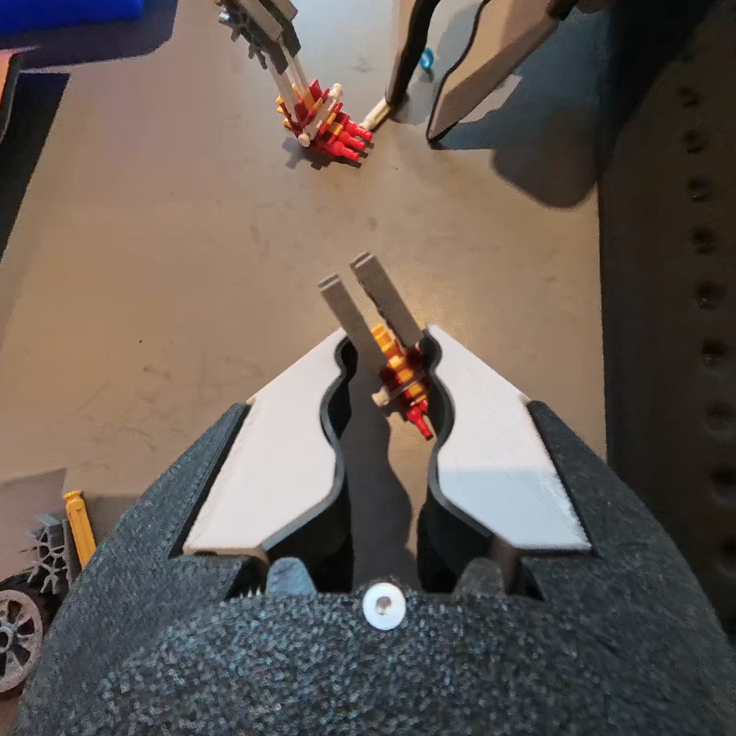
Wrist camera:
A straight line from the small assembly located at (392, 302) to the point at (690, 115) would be 148 mm long.
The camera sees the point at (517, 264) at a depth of 164 mm.
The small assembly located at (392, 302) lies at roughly 116 mm from the camera.
